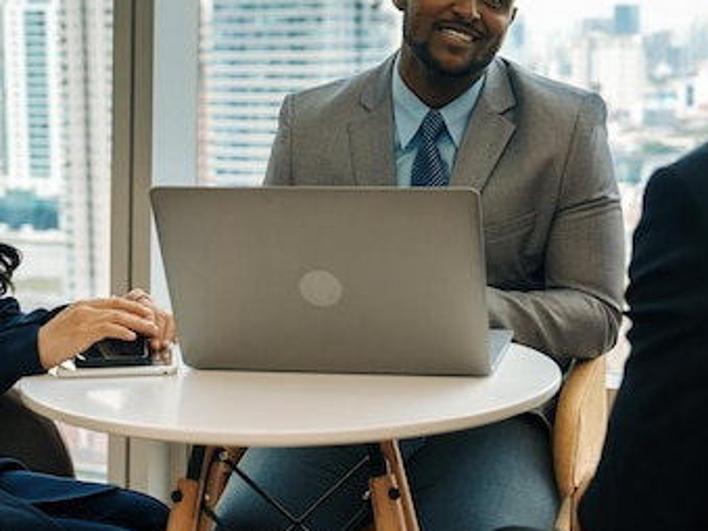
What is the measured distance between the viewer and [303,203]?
1833 mm

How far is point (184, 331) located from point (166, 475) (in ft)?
4.57

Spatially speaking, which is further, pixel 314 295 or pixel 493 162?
pixel 493 162

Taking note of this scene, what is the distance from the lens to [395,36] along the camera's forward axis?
3.09 meters

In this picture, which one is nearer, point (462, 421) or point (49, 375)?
point (462, 421)

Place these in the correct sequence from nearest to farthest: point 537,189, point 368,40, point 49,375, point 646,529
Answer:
1. point 646,529
2. point 49,375
3. point 537,189
4. point 368,40

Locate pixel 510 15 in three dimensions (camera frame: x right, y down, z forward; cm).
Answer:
(30, -48, 258)

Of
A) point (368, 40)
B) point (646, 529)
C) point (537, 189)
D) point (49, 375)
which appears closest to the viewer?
point (646, 529)

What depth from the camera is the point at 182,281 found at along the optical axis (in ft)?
6.32

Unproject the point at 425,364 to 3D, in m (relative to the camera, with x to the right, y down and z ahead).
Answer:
(0.10, 0.14, 1.97)

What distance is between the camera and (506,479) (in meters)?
2.27

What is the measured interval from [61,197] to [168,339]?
133cm

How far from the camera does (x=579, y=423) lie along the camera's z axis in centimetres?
233

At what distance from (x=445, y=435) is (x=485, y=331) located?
1.80 feet

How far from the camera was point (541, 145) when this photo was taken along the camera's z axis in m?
2.54

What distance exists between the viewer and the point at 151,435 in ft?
5.76

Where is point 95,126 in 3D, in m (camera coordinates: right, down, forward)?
(-0.63, -0.34, 3.30)

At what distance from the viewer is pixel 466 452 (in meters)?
2.36

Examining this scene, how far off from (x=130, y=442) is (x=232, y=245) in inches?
59.3

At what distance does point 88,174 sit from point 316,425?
176 cm

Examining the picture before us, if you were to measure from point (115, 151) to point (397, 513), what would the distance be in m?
1.39

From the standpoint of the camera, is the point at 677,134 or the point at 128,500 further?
the point at 677,134

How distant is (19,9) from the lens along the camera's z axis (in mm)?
3342
